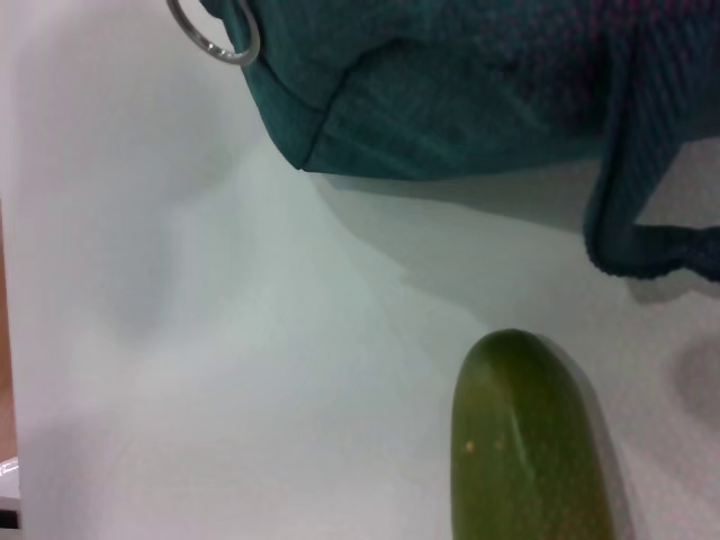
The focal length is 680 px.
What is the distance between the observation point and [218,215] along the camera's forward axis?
9.65 inches

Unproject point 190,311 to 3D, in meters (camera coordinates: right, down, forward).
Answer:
(-0.063, 0.014, 0.244)

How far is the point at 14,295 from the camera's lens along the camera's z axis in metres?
0.29

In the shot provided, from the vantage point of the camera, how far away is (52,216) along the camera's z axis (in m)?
0.29

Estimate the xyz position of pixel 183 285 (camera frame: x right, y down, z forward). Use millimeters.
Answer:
(-67, 5, 248)

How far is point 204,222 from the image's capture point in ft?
0.81

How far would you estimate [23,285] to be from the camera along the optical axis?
0.949 feet

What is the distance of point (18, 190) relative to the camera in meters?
0.30

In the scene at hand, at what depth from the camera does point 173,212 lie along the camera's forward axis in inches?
10.09

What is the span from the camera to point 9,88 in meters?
0.32

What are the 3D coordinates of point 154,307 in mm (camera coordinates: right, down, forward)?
(-79, 13, 253)

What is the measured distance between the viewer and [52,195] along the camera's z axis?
291 millimetres
